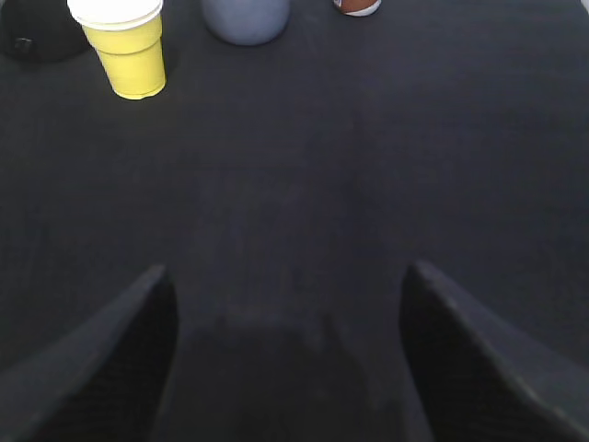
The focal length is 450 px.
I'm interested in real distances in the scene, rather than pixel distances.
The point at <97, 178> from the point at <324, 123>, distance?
0.182m
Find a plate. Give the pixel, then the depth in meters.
plate not found
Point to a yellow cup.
<130, 55>
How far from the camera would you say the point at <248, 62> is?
0.425m
